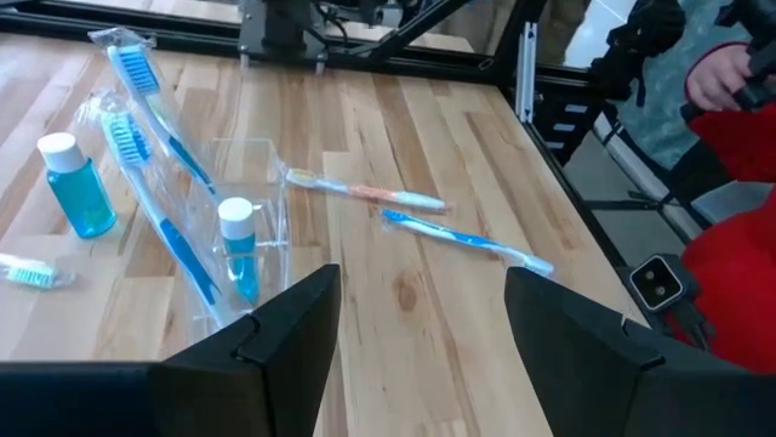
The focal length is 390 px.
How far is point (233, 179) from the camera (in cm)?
41.4
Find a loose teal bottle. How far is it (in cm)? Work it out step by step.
Position in the image: (73, 182)
Endpoints: (52, 133), (99, 235)
Span in the image = √((99 - 52)² + (235 - 133)²) = 112 px
Real span ≈ 9.2 cm
Depth = focal length · real span / span in the image = 390 · 9.2 / 112 = 32.0 cm
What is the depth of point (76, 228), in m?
0.326
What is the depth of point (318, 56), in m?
0.582
